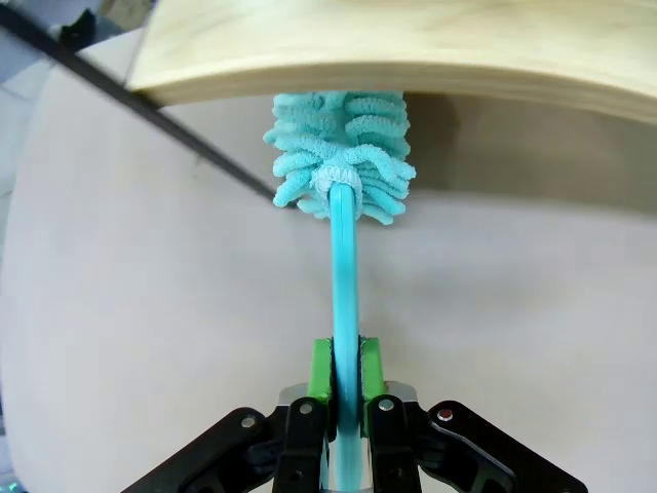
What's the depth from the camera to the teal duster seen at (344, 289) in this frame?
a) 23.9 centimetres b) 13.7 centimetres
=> b) 13.7 centimetres
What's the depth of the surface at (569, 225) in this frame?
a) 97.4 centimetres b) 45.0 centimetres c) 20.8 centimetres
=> c) 20.8 centimetres
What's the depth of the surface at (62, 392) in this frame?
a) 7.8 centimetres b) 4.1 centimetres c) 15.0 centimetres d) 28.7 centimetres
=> d) 28.7 centimetres
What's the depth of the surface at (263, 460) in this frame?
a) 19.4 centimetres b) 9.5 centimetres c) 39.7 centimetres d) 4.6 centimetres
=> b) 9.5 centimetres
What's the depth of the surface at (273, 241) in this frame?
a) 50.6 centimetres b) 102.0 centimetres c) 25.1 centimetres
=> c) 25.1 centimetres
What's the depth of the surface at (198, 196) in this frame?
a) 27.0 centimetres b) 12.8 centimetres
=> a) 27.0 centimetres
